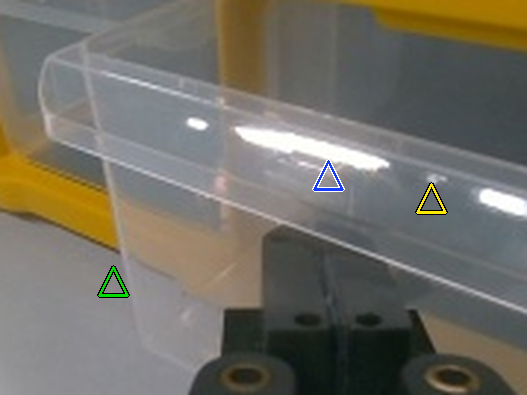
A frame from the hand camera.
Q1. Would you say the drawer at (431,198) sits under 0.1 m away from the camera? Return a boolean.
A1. true

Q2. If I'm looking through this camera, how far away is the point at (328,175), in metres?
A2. 0.082

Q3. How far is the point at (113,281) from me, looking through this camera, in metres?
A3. 0.229

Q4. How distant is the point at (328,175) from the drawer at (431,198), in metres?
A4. 0.014

